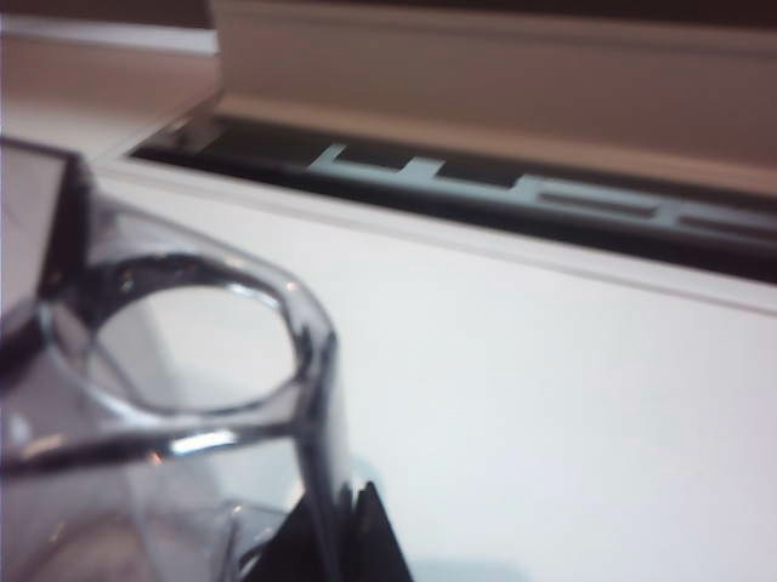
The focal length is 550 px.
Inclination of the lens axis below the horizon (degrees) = 43
